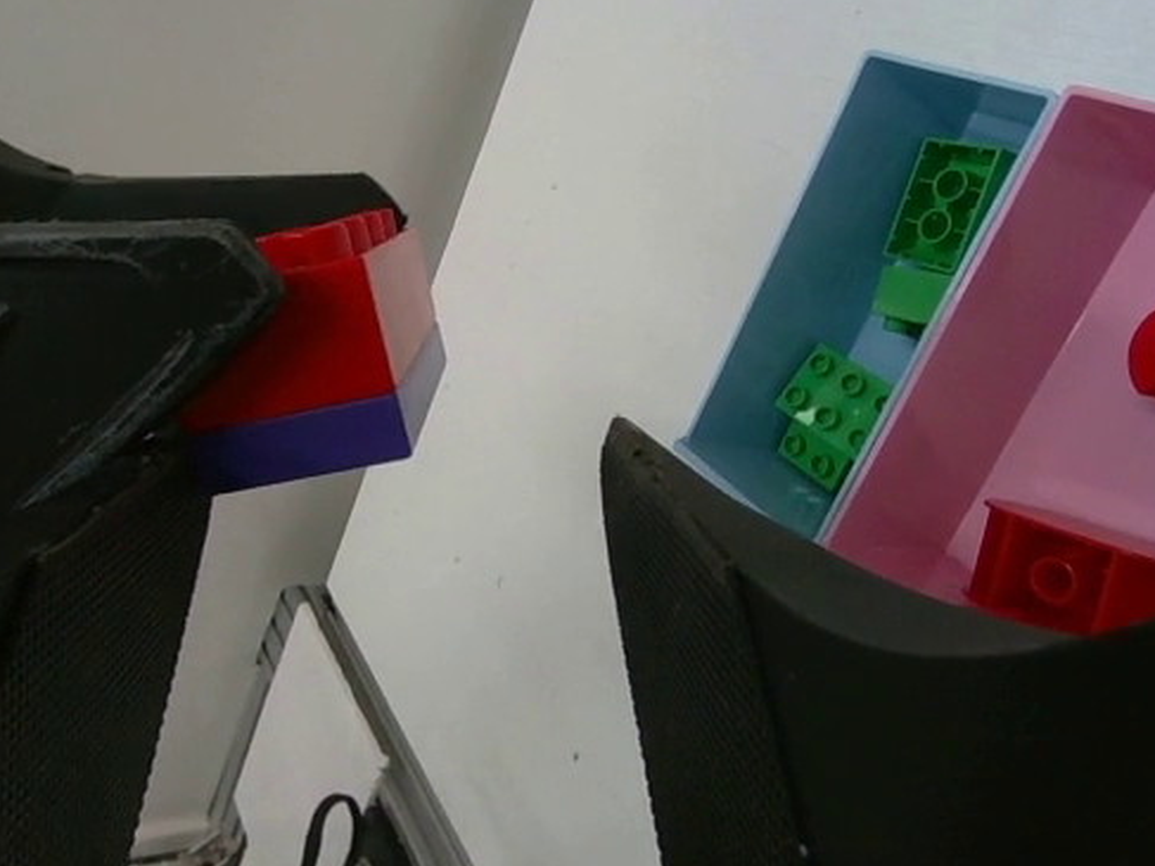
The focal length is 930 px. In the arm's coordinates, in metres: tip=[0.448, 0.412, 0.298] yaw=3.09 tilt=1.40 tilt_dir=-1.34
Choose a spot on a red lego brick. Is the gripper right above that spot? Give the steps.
Red lego brick: at (354, 321)
Where the gripper would land: (407, 439)
Gap right in the image ≈ 0.021 m (measured parallel to the ground, though from here the point appears left of the landing spot)
Gap up in the image ≈ 0.009 m
Image right, in the arm's axes = (cos(yaw), sin(yaw)) = (cos(3.09), sin(3.09)) = (-0.999, 0.052)
Image up, in the arm's axes = (-sin(yaw), cos(yaw)) = (-0.052, -0.999)
Move = gap right · image right + gap up · image up = 0.021 · (-0.999, 0.052) + 0.009 · (-0.052, -0.999) = (-0.021, -0.008) m
Goal = tip + move = (0.448, 0.412) + (-0.021, -0.008) = (0.427, 0.404) m
Distance to move = √((-0.021)² + (-0.008)²) = 0.022 m
Lined up (within 0.02 m)? 0.022 ≥ 0.02, so no
